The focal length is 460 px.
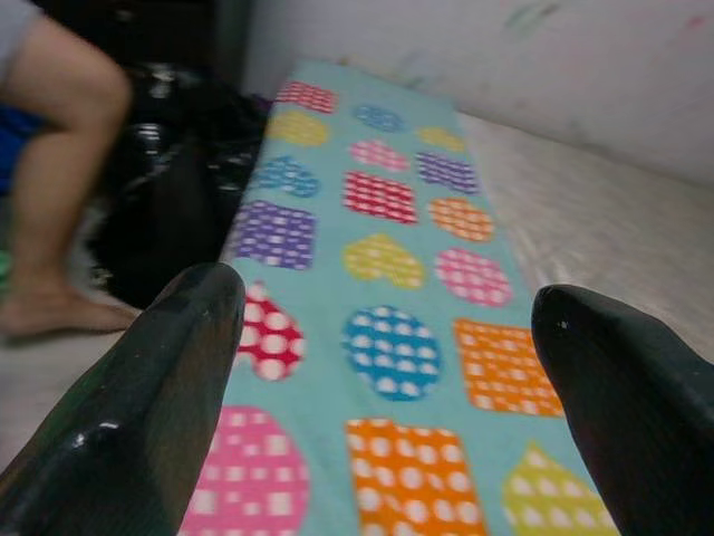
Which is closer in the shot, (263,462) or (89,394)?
(89,394)

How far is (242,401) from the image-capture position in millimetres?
437

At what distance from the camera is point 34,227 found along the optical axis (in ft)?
2.50

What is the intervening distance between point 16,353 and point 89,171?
38.3 cm

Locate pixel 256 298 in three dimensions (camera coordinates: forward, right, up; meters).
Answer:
(0.535, -0.127, -0.037)

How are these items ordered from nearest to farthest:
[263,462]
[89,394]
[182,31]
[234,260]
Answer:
[89,394] < [263,462] < [234,260] < [182,31]

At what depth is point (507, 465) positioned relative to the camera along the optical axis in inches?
18.66

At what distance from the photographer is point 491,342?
1.990 ft

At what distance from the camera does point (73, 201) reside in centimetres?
76.2

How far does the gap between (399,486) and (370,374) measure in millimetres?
123

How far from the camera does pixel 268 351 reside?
1.603 feet

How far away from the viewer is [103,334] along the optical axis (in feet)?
2.94

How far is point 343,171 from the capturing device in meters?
0.82

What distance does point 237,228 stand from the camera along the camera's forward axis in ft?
2.08

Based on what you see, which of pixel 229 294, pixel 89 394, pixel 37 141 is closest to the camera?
pixel 89 394

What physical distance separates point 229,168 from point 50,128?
0.29m

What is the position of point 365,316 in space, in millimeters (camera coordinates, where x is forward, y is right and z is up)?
(572, 2, -62)

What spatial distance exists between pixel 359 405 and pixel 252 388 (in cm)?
11.2

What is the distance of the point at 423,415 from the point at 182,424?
451mm

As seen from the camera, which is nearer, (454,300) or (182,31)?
(454,300)

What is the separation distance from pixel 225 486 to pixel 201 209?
562 mm

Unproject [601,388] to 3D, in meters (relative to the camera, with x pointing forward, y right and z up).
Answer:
(0.076, 0.040, -0.020)

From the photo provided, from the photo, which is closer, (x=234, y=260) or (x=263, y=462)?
(x=263, y=462)
